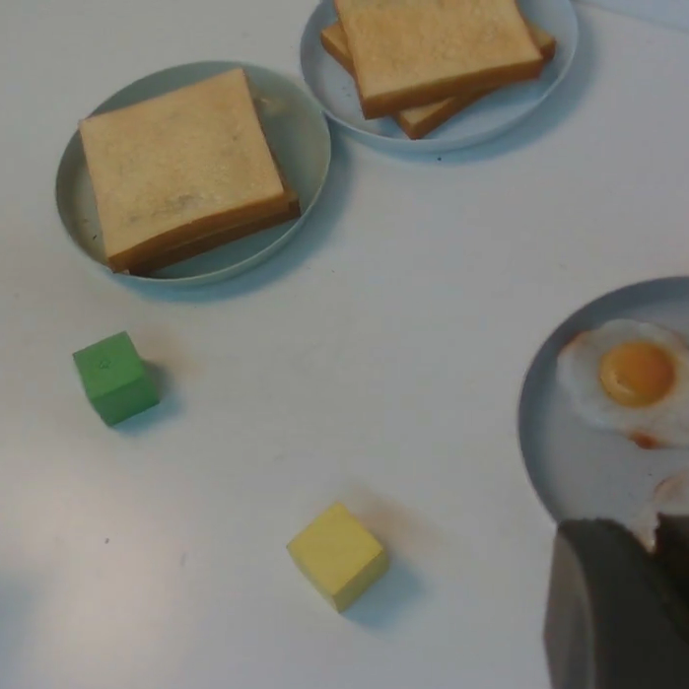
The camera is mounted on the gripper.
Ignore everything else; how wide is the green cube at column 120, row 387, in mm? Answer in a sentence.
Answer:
I'd put it at 36 millimeters.
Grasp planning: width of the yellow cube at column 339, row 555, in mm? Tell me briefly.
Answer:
Looks like 43 millimeters.
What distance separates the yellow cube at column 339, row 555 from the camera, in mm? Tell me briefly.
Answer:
Roughly 435 millimeters.
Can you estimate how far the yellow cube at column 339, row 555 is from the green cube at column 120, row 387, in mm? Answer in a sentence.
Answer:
They're about 160 millimeters apart.
